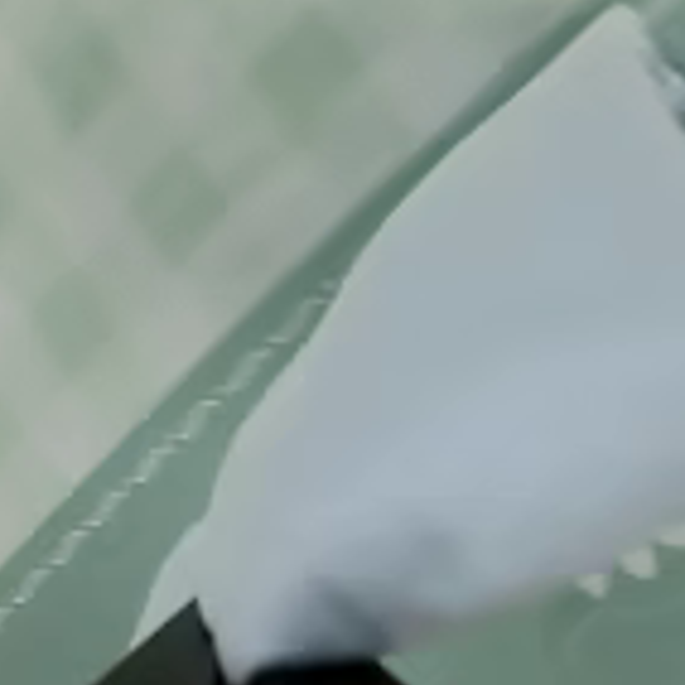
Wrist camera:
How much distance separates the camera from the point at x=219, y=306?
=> 509 millimetres
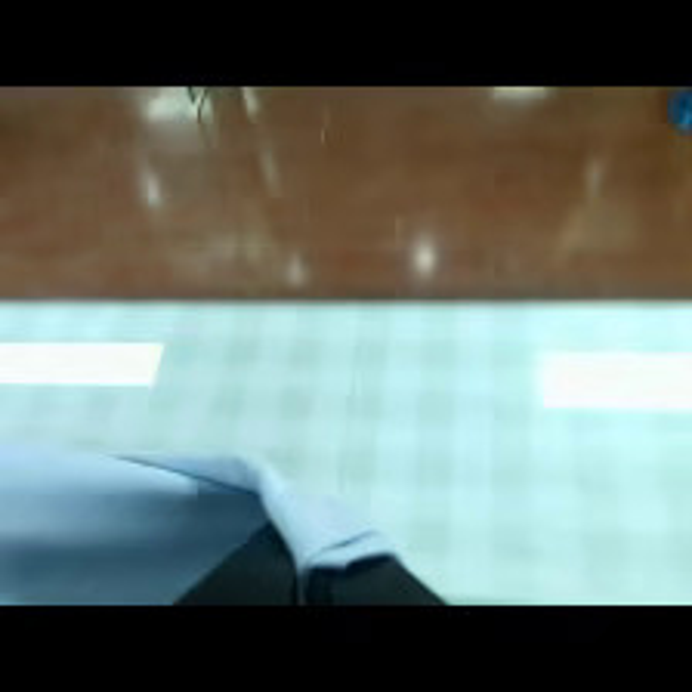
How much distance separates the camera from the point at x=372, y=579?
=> 142 millimetres
